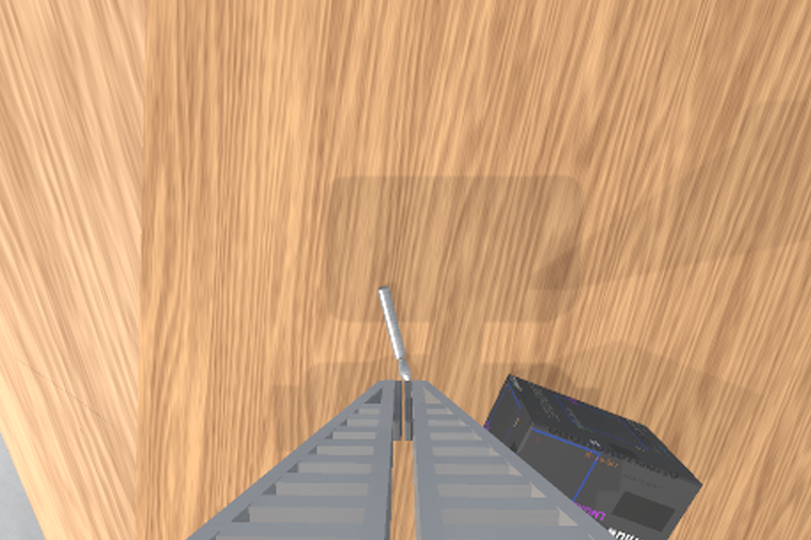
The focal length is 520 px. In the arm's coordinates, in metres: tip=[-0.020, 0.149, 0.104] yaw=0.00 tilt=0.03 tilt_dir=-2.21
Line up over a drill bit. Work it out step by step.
Drill bit: pixel (393, 331)
Where the gripper would land: (405, 332)
Error right in the picture ≈ -0.005 m
Error up in the picture ≈ 0.002 m
Picture right, in the arm's axes = (cos(yaw), sin(yaw)) = (cos(0.00), sin(0.00)) = (1.000, 0.000)
Picture up, in the arm's axes = (-sin(yaw), cos(yaw)) = (0.000, 1.000)
Move = error right · picture right + error up · picture up = -0.005 · (1.000, 0.000) + 0.002 · (0.000, 1.000) = (-0.005, 0.002) m
New position = tip + move = (-0.020, 0.149) + (-0.005, 0.002) = (-0.025, 0.151) m
Length of the move = √((-0.005)² + 0.002²) = 0.005 m
Lined up to begin with (within 0.02 m)? 0.005 < 0.02, so yes
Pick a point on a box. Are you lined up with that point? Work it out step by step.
Box: pixel (597, 462)
Where the gripper would land: (405, 332)
Error right in the picture ≈ 0.064 m
Error up in the picture ≈ -0.031 m
Picture right, in the arm's axes = (cos(yaw), sin(yaw)) = (cos(0.00), sin(0.00)) = (1.000, 0.000)
Picture up, in the arm's axes = (-sin(yaw), cos(yaw)) = (0.000, 1.000)
Move = error right · picture right + error up · picture up = 0.064 · (1.000, 0.000) + (-0.031) · (0.000, 1.000) = (0.064, -0.031) m
New position = tip + move = (-0.020, 0.149) + (0.064, -0.031) = (0.044, 0.118) m
Length of the move = √(0.064² + (-0.031)²) = 0.071 m
Lined up (within 0.02 m)? 0.071 ≥ 0.02, so no
